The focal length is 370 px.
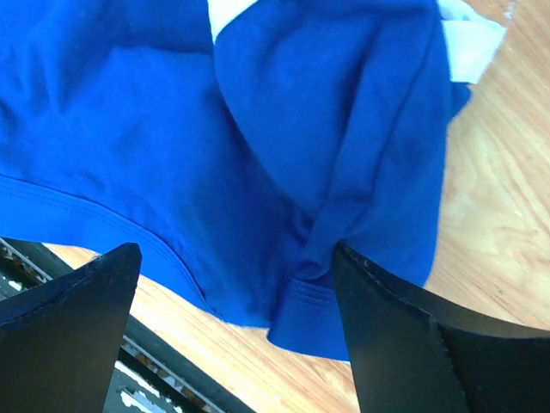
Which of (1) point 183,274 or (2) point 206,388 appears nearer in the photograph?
(1) point 183,274

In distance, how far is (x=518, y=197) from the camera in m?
0.18

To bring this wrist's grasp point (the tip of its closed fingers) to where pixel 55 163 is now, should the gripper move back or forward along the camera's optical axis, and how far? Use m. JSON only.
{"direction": "forward", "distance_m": 0.022}

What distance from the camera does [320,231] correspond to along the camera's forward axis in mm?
142

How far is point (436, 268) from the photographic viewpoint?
0.627ft

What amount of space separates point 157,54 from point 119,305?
9.4 cm

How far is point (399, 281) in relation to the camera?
105 mm

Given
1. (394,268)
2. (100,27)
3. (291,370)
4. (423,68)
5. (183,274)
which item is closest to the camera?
(423,68)

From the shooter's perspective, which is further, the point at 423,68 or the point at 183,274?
the point at 183,274

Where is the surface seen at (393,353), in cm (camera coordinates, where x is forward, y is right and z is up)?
(8.9, 2.8, -3.5)

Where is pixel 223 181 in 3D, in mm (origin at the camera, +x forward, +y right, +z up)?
(150, -21, 10)

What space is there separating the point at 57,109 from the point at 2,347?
0.11 m

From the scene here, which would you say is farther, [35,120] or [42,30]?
[35,120]

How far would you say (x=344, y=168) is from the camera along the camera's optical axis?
0.13m

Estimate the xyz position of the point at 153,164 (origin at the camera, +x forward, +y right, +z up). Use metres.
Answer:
(0.149, -0.050, 0.017)

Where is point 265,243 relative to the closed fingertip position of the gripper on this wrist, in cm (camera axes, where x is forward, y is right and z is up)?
(1.7, 1.2, 0.2)

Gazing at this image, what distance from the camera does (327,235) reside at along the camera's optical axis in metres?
0.14

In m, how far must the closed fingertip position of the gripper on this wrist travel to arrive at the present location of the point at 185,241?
0.03

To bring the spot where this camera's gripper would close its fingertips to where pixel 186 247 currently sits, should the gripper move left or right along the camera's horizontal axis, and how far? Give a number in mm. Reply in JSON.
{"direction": "left", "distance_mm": 25}

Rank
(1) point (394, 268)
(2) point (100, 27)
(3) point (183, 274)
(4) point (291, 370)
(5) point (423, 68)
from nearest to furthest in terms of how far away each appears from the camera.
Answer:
(5) point (423, 68) < (2) point (100, 27) < (1) point (394, 268) < (3) point (183, 274) < (4) point (291, 370)

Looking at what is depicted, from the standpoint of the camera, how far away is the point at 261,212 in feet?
0.53

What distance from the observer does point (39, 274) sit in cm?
21.0

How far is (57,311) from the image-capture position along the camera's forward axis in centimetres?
8.3

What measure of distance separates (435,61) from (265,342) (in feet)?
0.54

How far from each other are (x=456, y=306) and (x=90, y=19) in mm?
153

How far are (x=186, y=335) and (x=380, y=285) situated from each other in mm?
150
